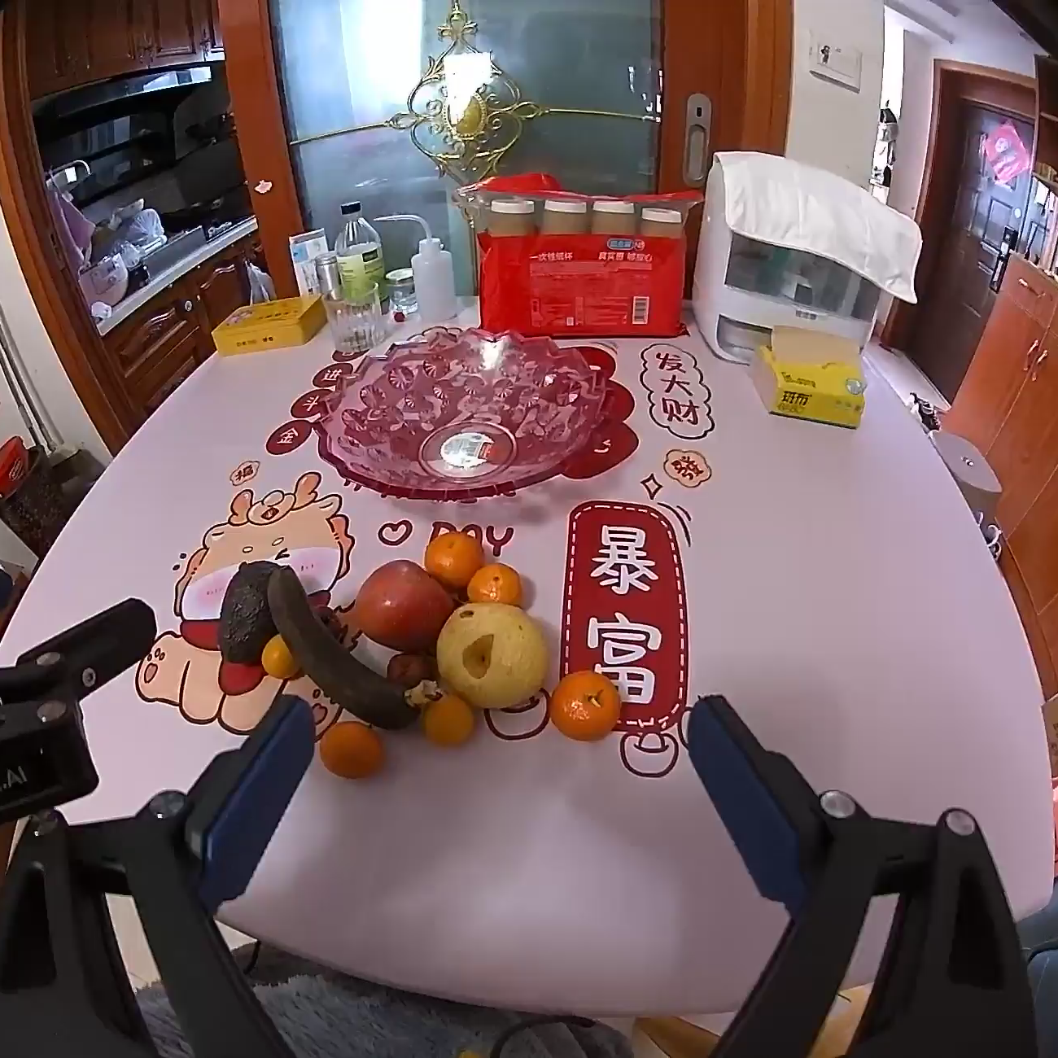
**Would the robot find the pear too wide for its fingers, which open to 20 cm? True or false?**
false

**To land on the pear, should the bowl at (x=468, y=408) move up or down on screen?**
down

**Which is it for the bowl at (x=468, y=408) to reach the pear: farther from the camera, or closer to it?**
closer

